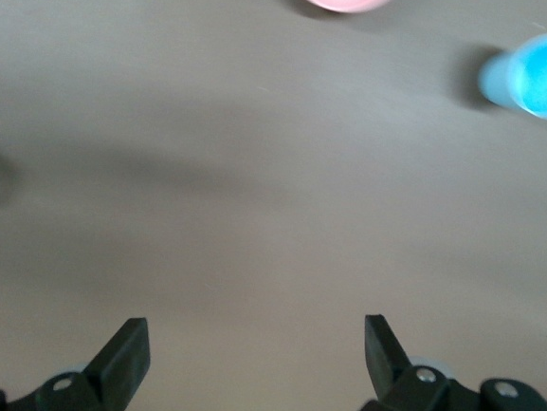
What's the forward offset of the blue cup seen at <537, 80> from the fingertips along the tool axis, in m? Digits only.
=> 0.266
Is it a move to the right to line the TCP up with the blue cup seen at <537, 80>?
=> yes
